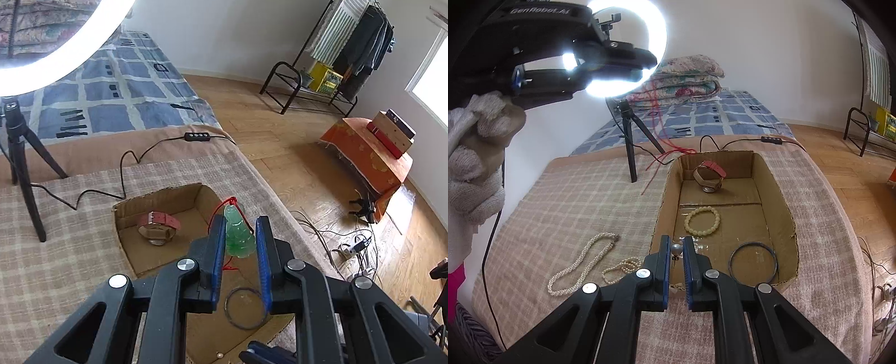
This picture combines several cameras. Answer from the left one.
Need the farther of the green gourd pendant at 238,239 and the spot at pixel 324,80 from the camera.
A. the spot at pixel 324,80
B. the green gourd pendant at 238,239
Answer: A
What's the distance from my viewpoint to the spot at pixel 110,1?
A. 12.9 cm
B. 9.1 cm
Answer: A
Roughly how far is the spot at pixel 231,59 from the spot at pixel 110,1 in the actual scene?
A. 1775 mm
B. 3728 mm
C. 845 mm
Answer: A
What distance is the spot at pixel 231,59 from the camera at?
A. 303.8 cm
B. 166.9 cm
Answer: B
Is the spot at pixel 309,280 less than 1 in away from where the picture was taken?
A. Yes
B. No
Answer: B
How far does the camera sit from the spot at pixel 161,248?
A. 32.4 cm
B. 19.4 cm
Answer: A
